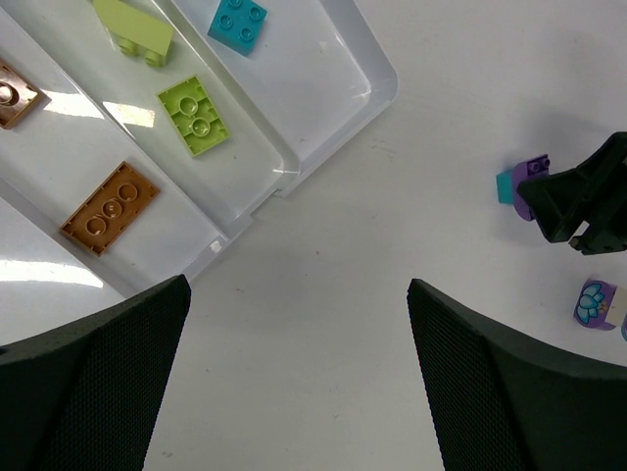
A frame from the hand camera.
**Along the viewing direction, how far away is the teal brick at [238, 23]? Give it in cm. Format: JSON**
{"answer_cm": 27}

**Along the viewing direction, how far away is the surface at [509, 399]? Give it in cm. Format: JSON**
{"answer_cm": 7}

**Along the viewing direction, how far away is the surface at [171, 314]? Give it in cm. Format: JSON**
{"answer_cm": 13}

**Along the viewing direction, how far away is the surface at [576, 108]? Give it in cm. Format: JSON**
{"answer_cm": 44}

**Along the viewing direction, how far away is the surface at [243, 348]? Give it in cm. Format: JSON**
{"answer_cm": 34}

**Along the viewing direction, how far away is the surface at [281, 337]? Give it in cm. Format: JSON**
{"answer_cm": 36}

